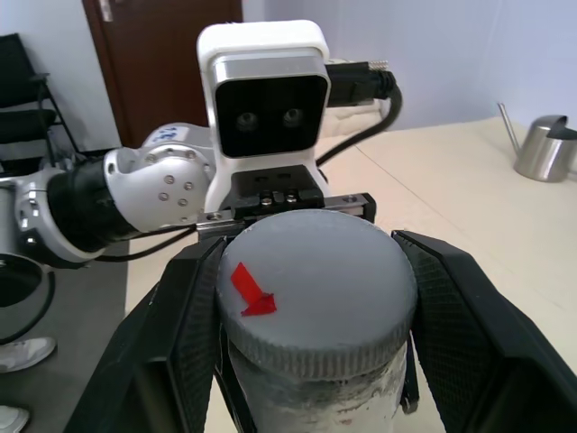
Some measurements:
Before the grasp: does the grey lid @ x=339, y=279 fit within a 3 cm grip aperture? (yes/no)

no

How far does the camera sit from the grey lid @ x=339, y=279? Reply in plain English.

In this image, the depth of the grey lid @ x=339, y=279 is roughly 8.3 cm.

